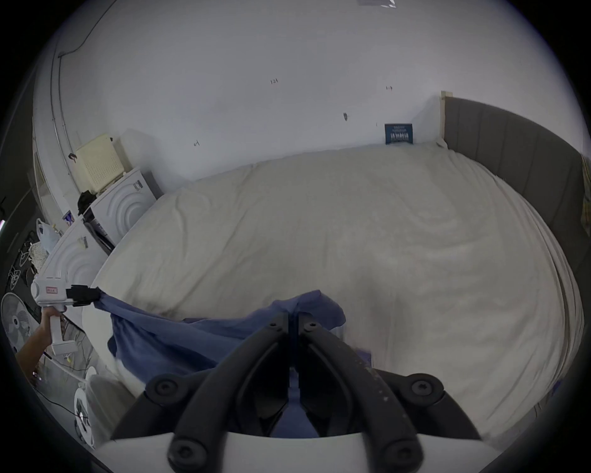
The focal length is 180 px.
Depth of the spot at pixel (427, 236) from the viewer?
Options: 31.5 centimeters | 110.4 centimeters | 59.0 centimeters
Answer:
31.5 centimeters
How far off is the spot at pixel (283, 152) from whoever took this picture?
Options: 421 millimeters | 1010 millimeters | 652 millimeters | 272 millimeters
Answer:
1010 millimeters
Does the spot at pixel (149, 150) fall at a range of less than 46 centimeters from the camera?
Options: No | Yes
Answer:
No
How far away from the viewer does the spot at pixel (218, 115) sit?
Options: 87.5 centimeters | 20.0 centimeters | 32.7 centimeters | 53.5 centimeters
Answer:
87.5 centimeters
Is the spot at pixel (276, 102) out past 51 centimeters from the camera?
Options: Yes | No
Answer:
Yes
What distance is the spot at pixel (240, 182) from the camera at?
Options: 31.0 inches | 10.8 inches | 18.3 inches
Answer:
31.0 inches
